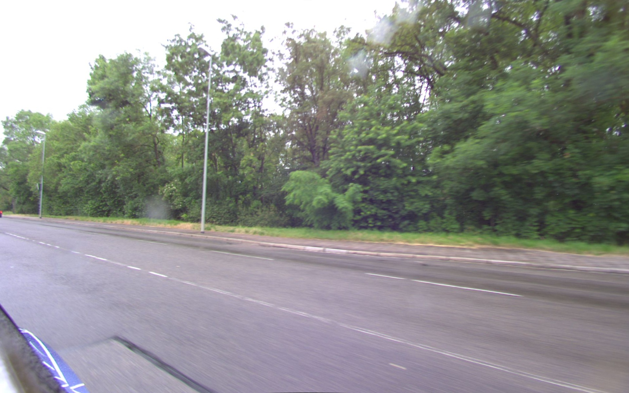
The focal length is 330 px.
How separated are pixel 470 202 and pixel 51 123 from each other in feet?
211

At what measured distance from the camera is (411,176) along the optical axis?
15.6 metres

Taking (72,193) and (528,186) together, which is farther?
(72,193)

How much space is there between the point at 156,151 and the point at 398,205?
30.4m

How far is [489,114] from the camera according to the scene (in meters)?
14.5

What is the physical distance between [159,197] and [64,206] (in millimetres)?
24517

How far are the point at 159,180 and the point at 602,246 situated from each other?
1147 inches

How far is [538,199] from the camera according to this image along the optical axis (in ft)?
44.8

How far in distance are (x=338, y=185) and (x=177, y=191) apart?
1369 cm

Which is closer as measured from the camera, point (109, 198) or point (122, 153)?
point (122, 153)

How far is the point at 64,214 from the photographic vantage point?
4228 cm

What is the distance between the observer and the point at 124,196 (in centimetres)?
3370

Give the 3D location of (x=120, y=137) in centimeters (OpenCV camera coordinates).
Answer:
(-1600, -480, 2761)

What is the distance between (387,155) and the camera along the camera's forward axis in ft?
51.3

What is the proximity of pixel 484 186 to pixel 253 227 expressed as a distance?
39.2 feet

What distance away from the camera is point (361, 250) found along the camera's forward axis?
11841 mm

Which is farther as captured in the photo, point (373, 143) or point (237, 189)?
point (237, 189)

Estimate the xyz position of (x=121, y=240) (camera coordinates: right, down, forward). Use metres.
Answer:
(-8.25, 1.91, 14.36)

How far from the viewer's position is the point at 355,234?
15225 mm

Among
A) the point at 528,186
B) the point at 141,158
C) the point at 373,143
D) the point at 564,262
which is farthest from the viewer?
the point at 141,158

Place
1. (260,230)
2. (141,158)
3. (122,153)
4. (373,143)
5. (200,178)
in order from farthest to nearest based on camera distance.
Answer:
(141,158) > (122,153) > (200,178) > (260,230) > (373,143)

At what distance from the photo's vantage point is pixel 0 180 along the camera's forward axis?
237 feet

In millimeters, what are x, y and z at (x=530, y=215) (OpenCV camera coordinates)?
(9511, 827, 14077)
